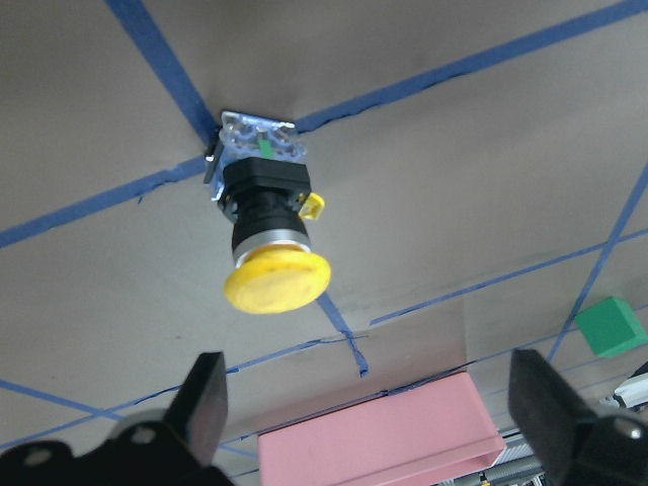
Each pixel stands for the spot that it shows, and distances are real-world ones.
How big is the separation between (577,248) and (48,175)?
37.4 centimetres

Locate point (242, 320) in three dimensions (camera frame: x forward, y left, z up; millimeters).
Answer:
(353, 67, -59)

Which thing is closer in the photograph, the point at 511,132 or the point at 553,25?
the point at 553,25

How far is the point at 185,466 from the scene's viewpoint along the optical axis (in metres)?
0.082

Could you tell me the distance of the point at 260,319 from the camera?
358 millimetres

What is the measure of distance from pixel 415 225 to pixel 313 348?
0.615 feet

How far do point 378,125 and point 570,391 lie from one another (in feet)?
0.470

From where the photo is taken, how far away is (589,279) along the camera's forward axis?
457mm

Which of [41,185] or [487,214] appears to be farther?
[487,214]

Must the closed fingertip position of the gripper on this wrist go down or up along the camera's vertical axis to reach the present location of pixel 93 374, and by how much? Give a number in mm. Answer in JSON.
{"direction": "down", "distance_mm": 65}

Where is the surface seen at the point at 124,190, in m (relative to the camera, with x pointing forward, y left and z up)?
(0.215, 0.095, 0.023)

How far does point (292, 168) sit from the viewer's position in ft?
0.612

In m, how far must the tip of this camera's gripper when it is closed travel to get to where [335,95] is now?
0.108

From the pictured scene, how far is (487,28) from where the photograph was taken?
188mm

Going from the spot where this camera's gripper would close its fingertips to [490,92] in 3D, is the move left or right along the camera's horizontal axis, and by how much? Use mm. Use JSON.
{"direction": "right", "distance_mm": 62}

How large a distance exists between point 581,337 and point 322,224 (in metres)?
0.504

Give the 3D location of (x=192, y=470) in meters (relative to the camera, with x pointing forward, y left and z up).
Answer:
(0.080, 0.024, -0.039)

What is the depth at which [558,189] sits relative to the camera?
1.000ft

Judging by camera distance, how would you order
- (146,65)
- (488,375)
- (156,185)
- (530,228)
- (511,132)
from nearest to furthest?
(146,65), (156,185), (511,132), (530,228), (488,375)

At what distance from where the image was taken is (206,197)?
23.3 cm

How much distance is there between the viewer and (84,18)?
0.149 meters

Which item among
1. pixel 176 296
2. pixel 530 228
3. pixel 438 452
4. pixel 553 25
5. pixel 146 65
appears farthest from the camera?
pixel 438 452

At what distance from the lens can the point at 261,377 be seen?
0.462 meters

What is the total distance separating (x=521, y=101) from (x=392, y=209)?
90 millimetres

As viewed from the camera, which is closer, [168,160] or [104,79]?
[104,79]

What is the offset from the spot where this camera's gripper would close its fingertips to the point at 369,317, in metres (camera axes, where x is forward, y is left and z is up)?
(0.245, -0.020, -0.026)

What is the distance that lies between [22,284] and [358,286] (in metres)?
0.211
